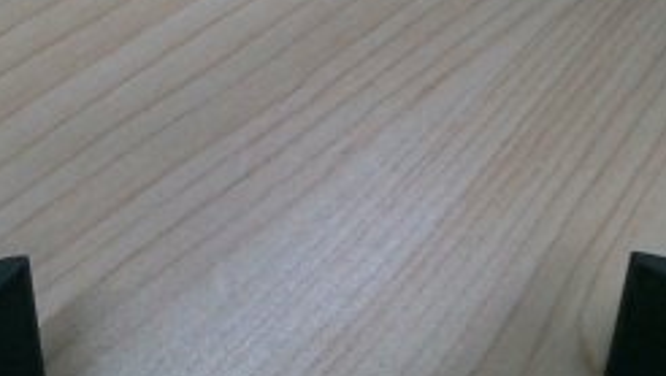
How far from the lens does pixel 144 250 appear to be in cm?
10.4

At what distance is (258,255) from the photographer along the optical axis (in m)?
0.11

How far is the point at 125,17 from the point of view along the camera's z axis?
0.434ft

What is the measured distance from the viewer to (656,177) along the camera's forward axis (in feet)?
0.41

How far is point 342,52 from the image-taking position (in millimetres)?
133

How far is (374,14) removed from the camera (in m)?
0.14

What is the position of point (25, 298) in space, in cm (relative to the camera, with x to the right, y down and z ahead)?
(-4.1, 1.5, 7.3)

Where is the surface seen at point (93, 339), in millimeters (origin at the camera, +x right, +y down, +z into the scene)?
(-41, 26, 94)

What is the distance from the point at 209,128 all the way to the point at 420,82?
0.05m

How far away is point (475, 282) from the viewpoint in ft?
0.35

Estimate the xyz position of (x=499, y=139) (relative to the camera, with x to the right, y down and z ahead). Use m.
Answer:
(0.033, -0.009, 0.125)

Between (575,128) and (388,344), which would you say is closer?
(388,344)

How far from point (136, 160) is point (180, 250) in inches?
0.86

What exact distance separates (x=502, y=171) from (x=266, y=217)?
0.05m

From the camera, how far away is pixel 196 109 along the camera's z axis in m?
0.12

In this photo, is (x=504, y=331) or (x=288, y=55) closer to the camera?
(x=504, y=331)

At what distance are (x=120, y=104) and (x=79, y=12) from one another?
0.095 feet

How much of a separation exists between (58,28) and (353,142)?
0.07m

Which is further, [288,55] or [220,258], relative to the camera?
[288,55]

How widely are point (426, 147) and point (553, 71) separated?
3.6cm

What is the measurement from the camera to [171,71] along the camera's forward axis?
125 millimetres
